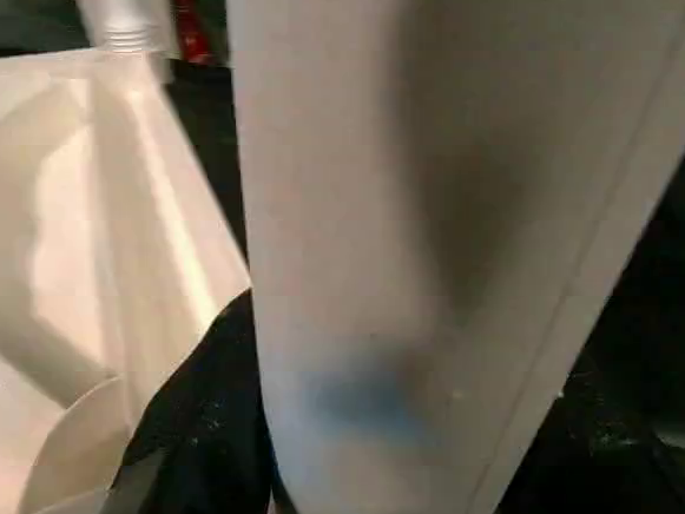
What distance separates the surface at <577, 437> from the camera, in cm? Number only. 6.5
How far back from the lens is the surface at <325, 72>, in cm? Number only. 4.3
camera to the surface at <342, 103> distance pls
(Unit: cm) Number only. 4.4
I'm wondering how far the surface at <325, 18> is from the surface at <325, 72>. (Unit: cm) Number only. 0.5
